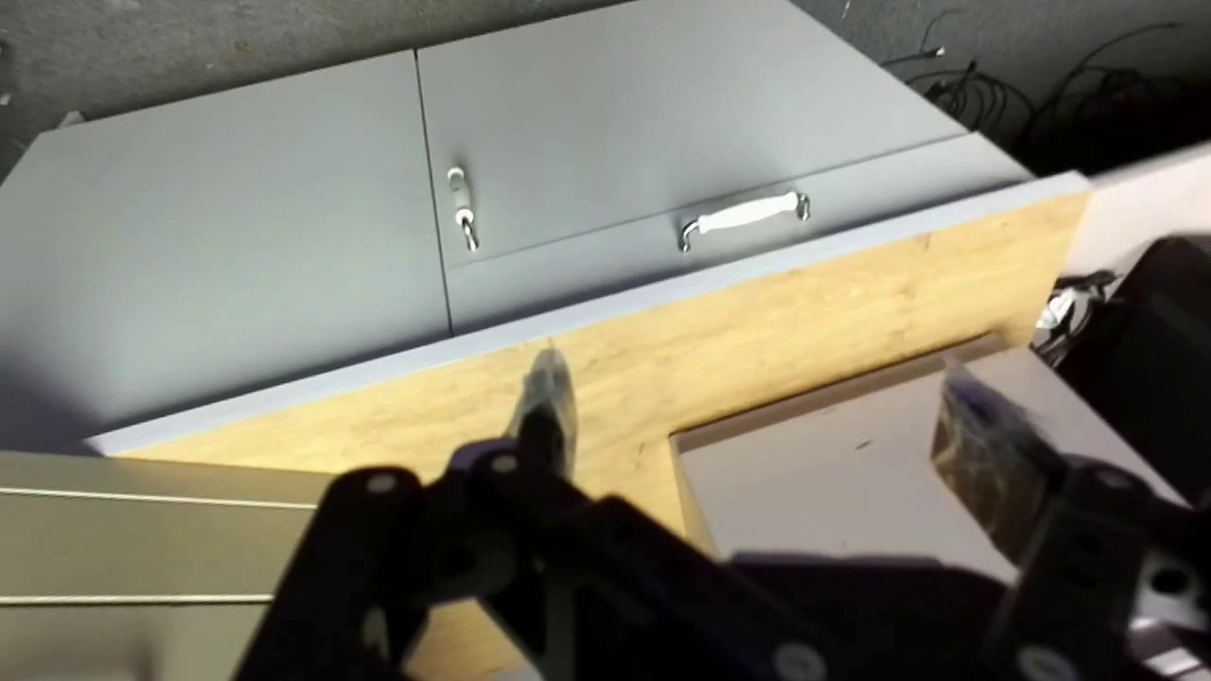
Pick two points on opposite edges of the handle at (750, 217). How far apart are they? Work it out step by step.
Real span: about 13.4 cm
Edges: (681, 235), (809, 203)
Span in pixels = sqrt((809 - 681)^2 + (235 - 203)^2) = 132 px
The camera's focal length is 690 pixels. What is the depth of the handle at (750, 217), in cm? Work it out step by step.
Distance from the camera = focal length * real span / span in pixels = 690 * 13.4 / 132 = 70.0 cm
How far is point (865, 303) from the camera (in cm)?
67.7
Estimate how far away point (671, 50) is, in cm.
102.3
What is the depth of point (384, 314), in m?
0.66
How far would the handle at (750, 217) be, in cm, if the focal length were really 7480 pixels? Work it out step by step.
Distance from the camera = focal length * real span / span in pixels = 7480 * 13.4 / 132 = 759.3 cm
